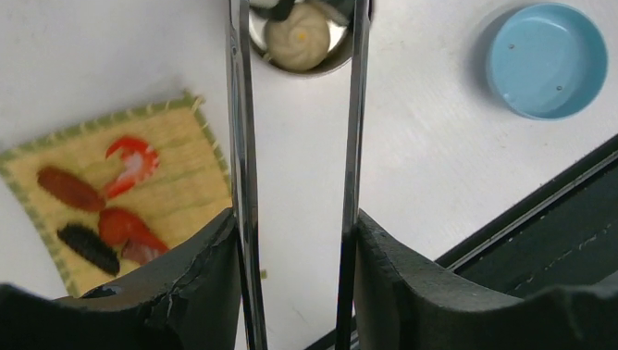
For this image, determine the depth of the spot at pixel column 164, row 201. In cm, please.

41.4 cm

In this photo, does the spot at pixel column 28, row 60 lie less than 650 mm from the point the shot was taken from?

Yes

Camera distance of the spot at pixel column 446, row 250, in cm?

47.6 cm

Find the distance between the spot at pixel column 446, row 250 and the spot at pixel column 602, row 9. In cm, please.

29.7 cm

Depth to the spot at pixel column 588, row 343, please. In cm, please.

3.1 cm

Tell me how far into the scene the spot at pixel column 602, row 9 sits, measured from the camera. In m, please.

0.403 m

